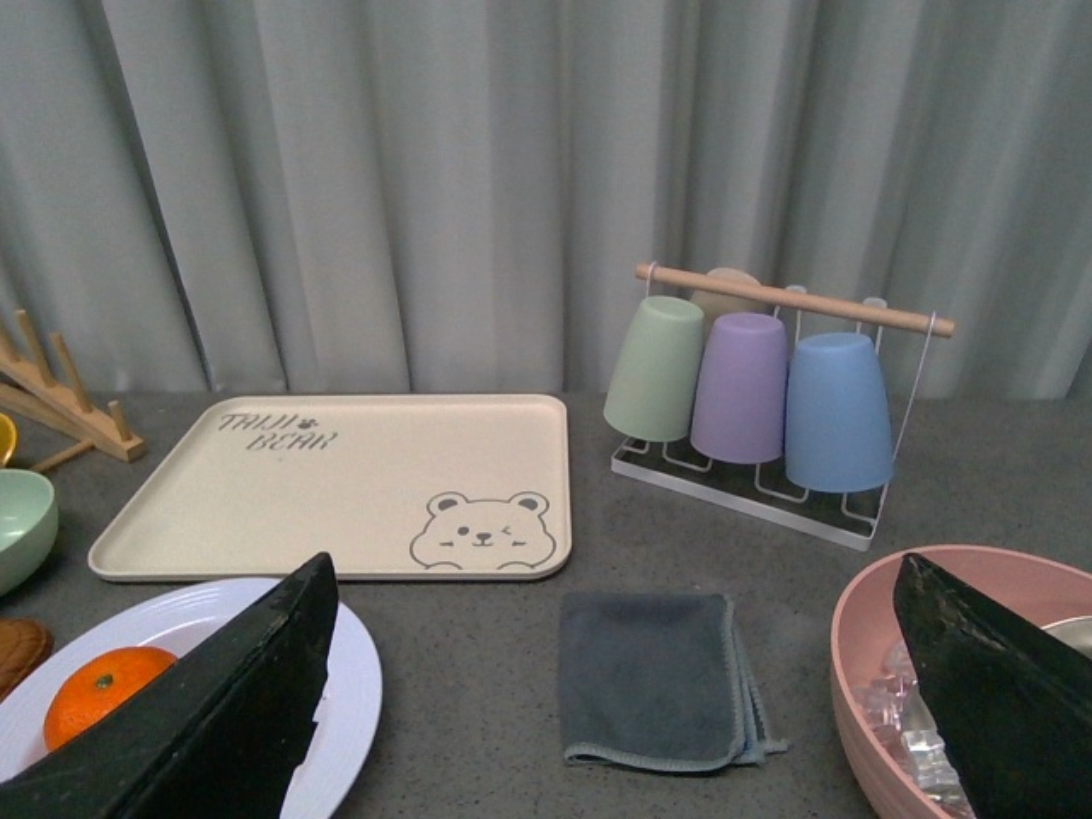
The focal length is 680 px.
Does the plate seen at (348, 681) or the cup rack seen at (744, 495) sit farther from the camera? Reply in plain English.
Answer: Between the plate seen at (348, 681) and the cup rack seen at (744, 495), the greater distance from the camera belongs to the cup rack.
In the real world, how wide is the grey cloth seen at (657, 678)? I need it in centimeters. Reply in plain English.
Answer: The grey cloth seen at (657, 678) has a width of 12.2cm.
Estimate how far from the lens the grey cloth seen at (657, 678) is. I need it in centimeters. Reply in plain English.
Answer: The range from the camera to the grey cloth seen at (657, 678) is 43.0cm.
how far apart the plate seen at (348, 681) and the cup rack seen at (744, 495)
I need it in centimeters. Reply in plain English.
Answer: Measured point to point, the plate seen at (348, 681) and the cup rack seen at (744, 495) are 36.1cm apart.
